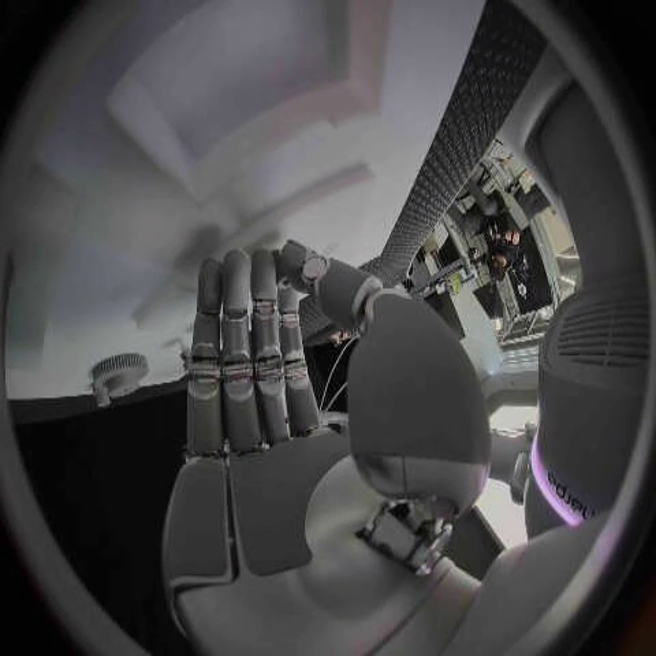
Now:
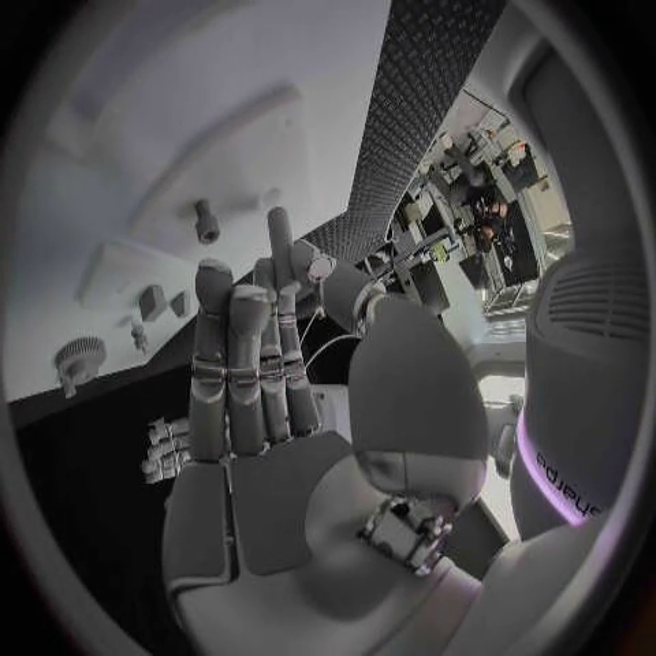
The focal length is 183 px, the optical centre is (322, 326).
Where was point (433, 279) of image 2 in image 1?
[449, 309]
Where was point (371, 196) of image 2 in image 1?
[401, 239]
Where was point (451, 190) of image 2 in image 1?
[465, 220]
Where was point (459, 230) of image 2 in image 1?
[474, 259]
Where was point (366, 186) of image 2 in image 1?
[401, 230]
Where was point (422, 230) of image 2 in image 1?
[438, 261]
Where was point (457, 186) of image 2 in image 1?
[470, 215]
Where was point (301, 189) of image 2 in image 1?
[351, 237]
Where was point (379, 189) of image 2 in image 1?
[410, 231]
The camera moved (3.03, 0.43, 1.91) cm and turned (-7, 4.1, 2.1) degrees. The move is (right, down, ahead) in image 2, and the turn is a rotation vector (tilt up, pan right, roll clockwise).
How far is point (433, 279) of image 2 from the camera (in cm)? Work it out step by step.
Same point in image 1: (449, 309)
Lens distortion: too large to triangulate
Depth ≈ 109.3 cm
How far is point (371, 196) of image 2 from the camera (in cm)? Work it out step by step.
Same point in image 1: (401, 239)
Lens distortion: too large to triangulate
Depth ≈ 21.8 cm
